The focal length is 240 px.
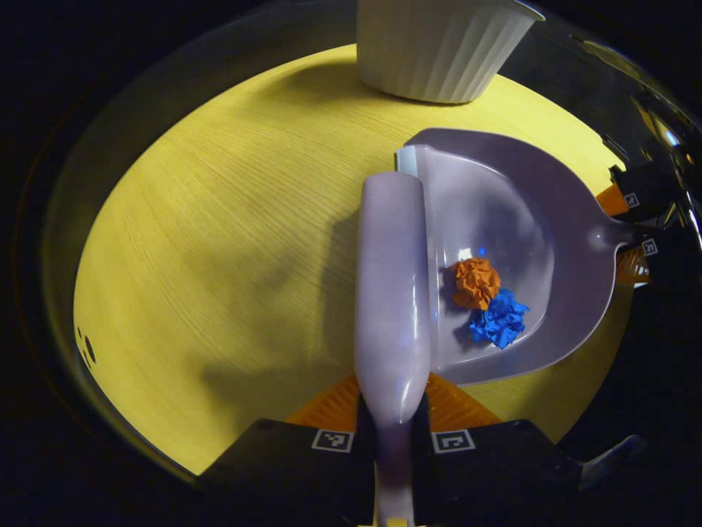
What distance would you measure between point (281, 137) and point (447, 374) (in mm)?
276

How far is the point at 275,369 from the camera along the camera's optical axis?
0.522 ft

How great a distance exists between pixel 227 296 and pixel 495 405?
24.5 cm

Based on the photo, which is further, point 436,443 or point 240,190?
point 240,190

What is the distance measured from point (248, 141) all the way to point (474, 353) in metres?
0.30

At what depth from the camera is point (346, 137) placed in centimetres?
19.5

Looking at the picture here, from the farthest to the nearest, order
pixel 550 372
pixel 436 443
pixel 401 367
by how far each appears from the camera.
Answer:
pixel 550 372, pixel 401 367, pixel 436 443

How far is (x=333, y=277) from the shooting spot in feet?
0.56

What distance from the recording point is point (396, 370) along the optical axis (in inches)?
3.61

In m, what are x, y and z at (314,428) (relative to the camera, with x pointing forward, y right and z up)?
(0.070, -0.018, -0.072)

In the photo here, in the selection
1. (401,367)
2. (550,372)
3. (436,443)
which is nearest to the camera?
(436,443)

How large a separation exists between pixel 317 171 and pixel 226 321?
160 millimetres

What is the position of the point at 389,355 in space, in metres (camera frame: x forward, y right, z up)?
(0.095, 0.016, -0.046)

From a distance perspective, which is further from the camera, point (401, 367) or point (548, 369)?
point (548, 369)

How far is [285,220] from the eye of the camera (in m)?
0.18

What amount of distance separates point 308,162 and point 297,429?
0.21 metres

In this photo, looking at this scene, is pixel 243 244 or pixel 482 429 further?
pixel 243 244

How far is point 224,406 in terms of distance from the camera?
154mm

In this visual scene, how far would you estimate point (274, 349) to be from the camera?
0.16m

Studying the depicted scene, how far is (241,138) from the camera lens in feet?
0.67

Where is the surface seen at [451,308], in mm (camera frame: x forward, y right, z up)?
(147, 68, -35)

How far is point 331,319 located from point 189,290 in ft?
0.44

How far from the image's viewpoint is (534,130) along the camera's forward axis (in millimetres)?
197
